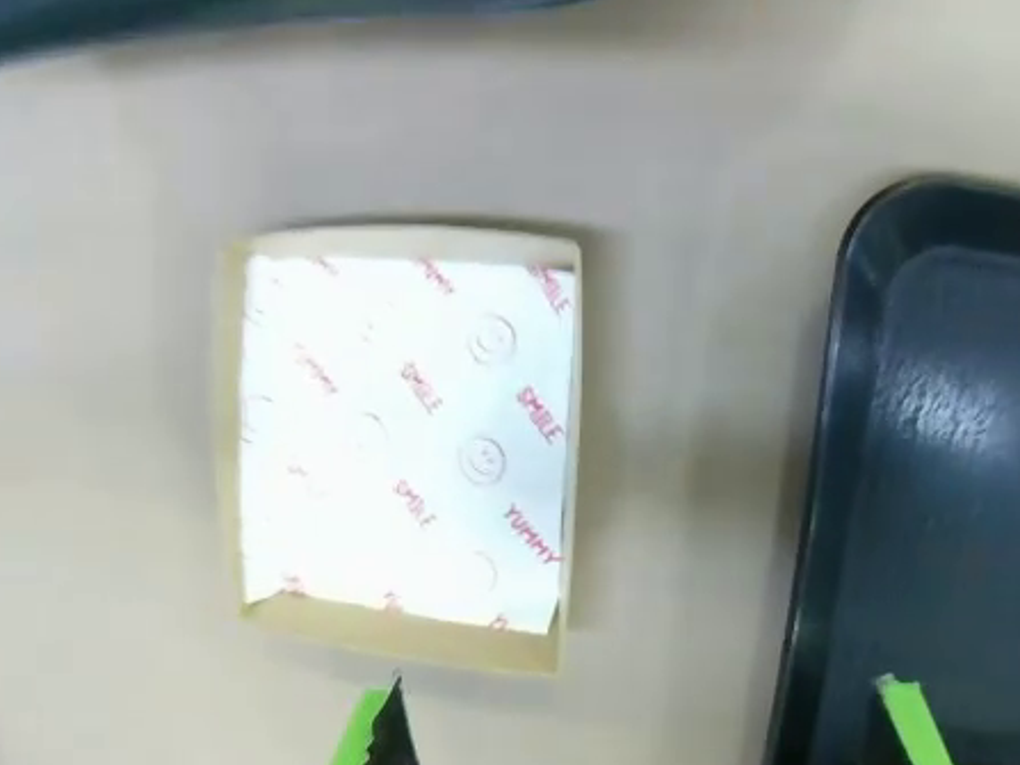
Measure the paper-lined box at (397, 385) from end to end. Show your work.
Physical size: about 15.5 cm
Endpoints: (387, 654), (404, 228)
Size in the image = sqrt((404 - 387)^2 + (654 - 228)^2) = 426 px
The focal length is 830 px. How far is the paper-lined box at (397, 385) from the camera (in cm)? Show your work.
Depth = focal length * physical size / size in the image = 830 * 15.5 / 426 = 30.2 cm
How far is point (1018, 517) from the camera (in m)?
0.259
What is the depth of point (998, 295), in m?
0.244
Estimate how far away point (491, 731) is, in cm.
32.2
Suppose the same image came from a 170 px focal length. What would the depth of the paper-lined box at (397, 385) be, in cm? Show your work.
Depth = focal length * physical size / size in the image = 170 * 15.5 / 426 = 6.2 cm
